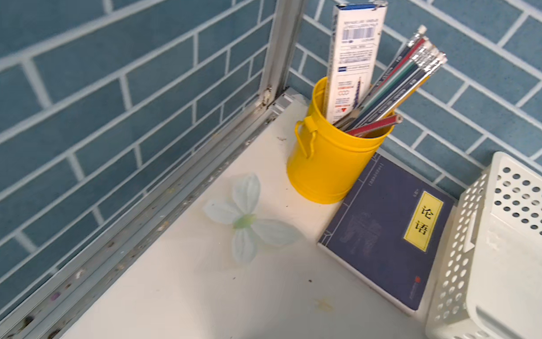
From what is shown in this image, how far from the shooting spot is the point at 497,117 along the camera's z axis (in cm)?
37.4

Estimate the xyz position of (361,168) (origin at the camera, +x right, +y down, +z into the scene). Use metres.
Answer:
(0.109, 0.001, 0.355)

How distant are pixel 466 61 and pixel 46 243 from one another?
49.8 centimetres

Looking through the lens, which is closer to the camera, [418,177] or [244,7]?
[244,7]

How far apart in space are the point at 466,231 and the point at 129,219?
0.416m

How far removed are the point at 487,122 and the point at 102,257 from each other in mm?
497

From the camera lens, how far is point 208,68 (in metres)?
0.371

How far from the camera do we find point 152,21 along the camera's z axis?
0.268 metres

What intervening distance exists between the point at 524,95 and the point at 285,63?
32.1 centimetres

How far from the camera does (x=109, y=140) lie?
0.977ft

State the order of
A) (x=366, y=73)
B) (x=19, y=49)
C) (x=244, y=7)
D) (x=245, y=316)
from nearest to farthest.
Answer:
(x=19, y=49)
(x=245, y=316)
(x=366, y=73)
(x=244, y=7)

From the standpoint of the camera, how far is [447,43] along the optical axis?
36.6cm

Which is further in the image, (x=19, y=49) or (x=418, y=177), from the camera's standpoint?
(x=418, y=177)

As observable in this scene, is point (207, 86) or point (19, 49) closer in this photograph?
point (19, 49)

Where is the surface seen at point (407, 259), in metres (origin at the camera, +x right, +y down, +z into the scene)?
(0.174, 0.108, 0.364)

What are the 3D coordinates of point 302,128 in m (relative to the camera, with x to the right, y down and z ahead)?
(0.037, -0.043, 0.347)

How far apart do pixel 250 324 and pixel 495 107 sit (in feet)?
1.261

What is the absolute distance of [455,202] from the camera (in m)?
0.454

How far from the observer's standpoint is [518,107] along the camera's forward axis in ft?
1.167

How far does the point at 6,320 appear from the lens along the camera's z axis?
296 millimetres

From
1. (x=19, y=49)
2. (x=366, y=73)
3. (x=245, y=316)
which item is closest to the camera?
(x=19, y=49)

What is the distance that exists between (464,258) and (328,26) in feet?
1.118

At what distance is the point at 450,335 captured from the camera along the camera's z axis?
28.7cm
